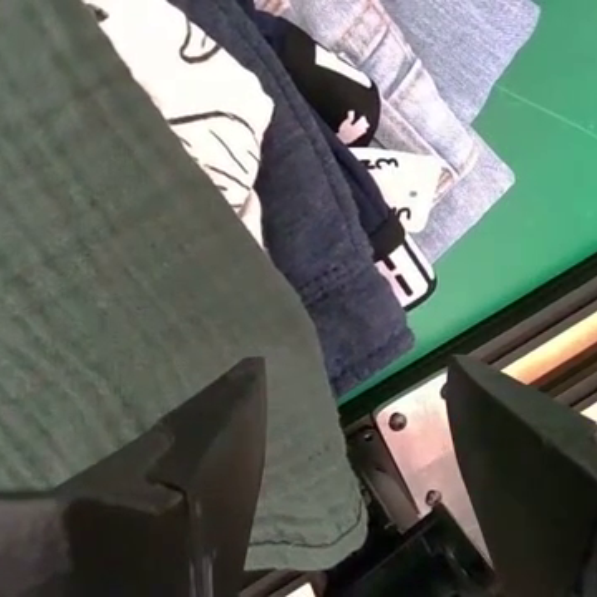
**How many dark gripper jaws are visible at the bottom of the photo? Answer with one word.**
Two

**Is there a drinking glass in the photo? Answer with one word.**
No

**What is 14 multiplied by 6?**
14 multiplied by 6 is 84.

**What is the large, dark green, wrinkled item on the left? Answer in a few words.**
A piece of cloth

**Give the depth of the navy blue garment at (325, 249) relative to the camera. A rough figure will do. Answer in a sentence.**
The distance from the camera to the navy blue garment at (325, 249) is 166 mm.

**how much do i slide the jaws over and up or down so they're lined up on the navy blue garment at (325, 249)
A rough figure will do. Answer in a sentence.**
Depth aside, aligning with the navy blue garment at (325, 249) needs a move of 5 mm left and 12 mm up.

